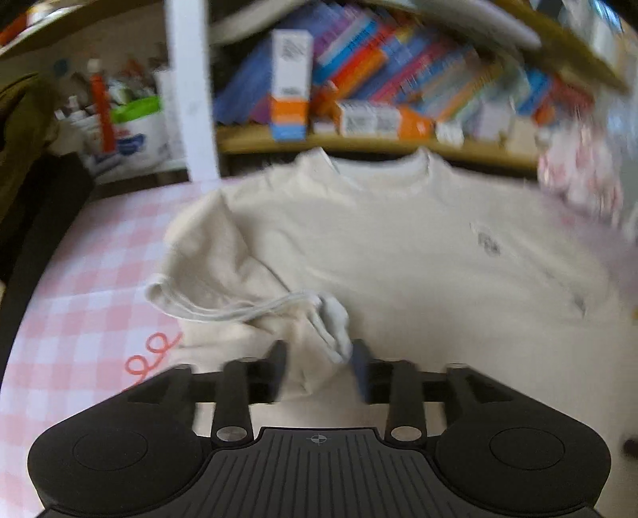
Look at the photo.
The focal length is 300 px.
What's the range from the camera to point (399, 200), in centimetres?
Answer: roughly 35.2 centimetres
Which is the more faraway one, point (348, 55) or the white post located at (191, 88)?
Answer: point (348, 55)
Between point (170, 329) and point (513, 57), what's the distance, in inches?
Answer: roughly 29.0 inches
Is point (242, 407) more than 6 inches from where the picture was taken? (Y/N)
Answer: N
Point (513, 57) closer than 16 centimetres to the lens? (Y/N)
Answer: N
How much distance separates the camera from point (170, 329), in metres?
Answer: roughly 0.220 metres
